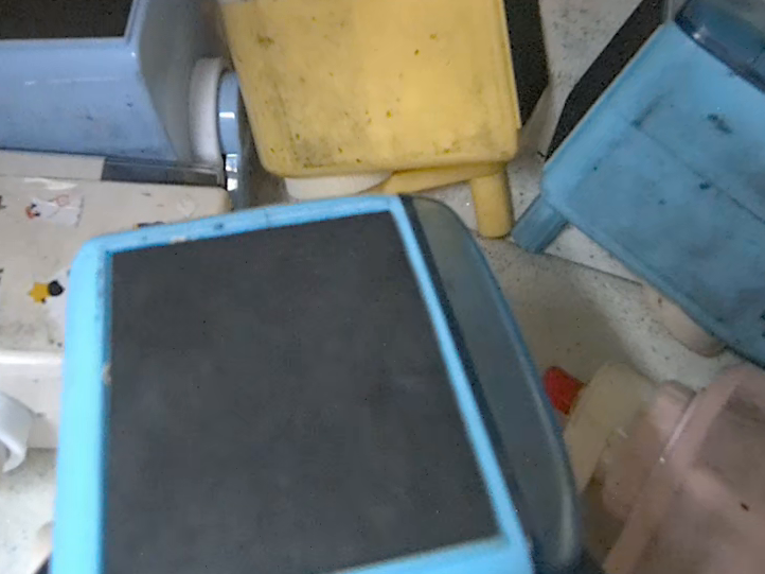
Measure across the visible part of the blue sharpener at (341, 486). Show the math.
Physical span ≈ 5.3 cm
Edges: (54, 536), (563, 448)
Span in pixels = √((563 - 54)² + (536 - 448)²) = 517 px
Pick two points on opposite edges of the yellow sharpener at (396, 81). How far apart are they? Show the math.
Physical span ≈ 7.6 cm
Edges: (251, 114), (545, 49)
Span in pixels = √((545 - 251)² + (114 - 49)²) = 301 px
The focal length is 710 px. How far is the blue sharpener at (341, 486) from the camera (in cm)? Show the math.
Depth = focal length × physical span / span in pixels = 710 × 5.3 / 517 = 7.3 cm
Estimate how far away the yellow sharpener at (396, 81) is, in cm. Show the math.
Depth = focal length × physical span / span in pixels = 710 × 7.6 / 301 = 17.9 cm
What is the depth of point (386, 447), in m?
0.075
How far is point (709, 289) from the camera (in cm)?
16.4
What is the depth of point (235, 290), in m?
0.086
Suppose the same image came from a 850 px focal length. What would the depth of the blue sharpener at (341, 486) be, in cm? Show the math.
Depth = focal length × physical span / span in pixels = 850 × 5.3 / 517 = 8.7 cm
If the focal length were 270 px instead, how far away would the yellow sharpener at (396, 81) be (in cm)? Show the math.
Depth = focal length × physical span / span in pixels = 270 × 7.6 / 301 = 6.8 cm
